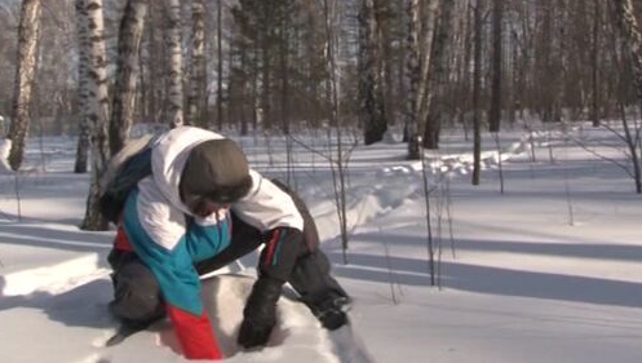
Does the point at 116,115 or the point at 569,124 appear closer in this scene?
the point at 116,115

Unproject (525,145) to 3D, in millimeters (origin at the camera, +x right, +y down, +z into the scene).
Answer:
(3712, -657, 14167)

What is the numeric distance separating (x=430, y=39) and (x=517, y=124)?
40.1 ft

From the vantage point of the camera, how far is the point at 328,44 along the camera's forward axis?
446 centimetres

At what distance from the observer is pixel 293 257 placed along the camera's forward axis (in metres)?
3.09

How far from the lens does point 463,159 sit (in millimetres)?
11431

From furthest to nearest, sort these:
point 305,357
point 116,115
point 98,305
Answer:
point 116,115
point 98,305
point 305,357

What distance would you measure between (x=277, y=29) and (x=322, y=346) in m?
23.1

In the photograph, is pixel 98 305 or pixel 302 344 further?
pixel 98 305

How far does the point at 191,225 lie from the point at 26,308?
0.85 meters

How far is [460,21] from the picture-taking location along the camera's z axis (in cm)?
3081

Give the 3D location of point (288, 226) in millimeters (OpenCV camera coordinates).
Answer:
(-130, 182, 3107)

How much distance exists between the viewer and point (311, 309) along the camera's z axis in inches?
128

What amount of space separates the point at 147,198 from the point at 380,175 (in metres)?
6.96

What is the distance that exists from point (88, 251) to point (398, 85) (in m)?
29.7

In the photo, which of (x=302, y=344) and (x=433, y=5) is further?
(x=433, y=5)

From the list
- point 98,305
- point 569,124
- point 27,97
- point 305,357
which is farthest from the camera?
point 569,124

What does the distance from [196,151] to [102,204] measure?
23.0 inches

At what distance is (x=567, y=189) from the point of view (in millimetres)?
7131

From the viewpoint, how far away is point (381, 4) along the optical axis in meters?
18.8

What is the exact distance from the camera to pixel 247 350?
2920 millimetres

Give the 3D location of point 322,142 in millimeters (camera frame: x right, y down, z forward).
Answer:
(22, -684, 13673)

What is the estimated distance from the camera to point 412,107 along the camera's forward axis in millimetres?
11768
